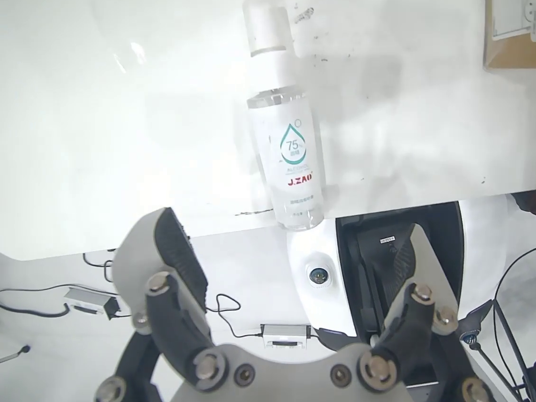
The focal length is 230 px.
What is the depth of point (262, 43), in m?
0.12
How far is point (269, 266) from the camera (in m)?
1.05
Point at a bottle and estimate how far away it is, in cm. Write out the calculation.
Location: (279, 111)
Edge pixels: (250, 119), (309, 105)
Span in pixels = √((309 − 250)² + (119 − 105)²) = 61 px
Physical span ≈ 3.6 cm
Distance from the camera = focal length × physical span / span in pixels = 230 × 3.6 / 61 = 13.6 cm
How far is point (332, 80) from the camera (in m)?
0.15
